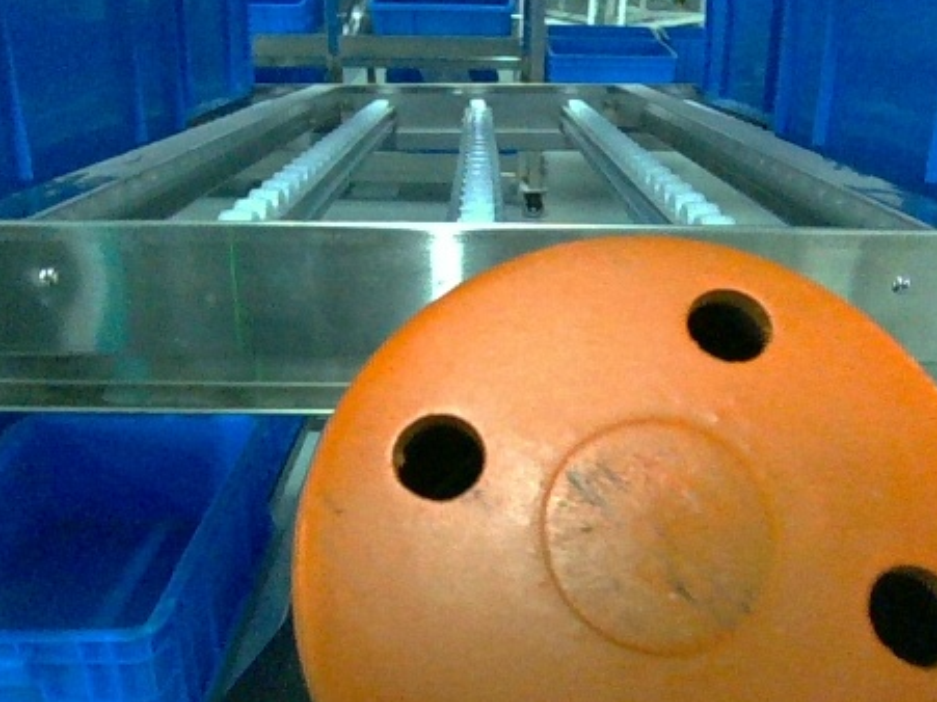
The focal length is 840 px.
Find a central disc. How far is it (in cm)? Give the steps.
Location: (655, 538)
Endpoints: (634, 424), (680, 654)
Apparent size = sqrt((680 - 634)^2 + (654 - 424)^2) = 235 px
Actual size: about 1.9 cm
Distance from the camera = focal length * actual size / apparent size = 840 * 1.9 / 235 = 6.8 cm
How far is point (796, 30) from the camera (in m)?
0.735
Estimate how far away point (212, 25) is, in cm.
101.8
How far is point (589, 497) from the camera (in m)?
0.072
